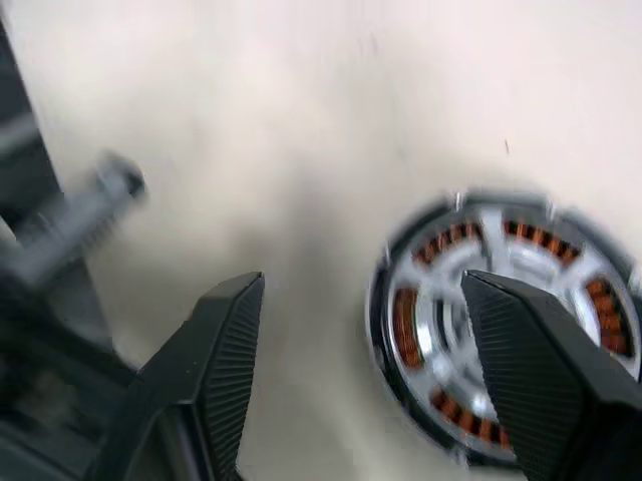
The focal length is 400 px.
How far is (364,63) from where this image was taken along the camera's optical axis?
0.211 metres

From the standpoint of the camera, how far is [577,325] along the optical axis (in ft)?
0.222

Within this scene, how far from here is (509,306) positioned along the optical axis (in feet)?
0.261

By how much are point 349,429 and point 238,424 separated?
6.7 cm

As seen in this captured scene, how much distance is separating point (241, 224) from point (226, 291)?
93mm

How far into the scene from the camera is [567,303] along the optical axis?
0.419ft

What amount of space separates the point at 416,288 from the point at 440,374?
2.9 centimetres

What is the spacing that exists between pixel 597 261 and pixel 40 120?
10.83 inches

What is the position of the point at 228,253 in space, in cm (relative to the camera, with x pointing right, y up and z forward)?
(-3.7, -0.5, 16.8)

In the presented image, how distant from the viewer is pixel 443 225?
14.4cm

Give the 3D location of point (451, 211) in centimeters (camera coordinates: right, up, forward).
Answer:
(5.0, 1.1, 14.6)

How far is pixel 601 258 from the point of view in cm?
13.0

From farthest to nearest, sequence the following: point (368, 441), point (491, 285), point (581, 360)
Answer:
point (368, 441) → point (491, 285) → point (581, 360)

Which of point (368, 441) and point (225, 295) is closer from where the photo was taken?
point (225, 295)

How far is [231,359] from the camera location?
0.233 feet

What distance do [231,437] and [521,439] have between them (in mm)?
53

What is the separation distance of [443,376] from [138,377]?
0.096 metres

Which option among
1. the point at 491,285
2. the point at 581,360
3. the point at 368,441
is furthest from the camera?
the point at 368,441

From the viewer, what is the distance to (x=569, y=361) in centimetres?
6.2

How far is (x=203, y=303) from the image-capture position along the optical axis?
0.252 ft

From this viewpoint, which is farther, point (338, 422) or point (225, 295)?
point (338, 422)

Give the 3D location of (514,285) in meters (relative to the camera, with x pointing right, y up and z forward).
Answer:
(0.042, -0.009, 0.084)

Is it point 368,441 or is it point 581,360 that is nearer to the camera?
point 581,360
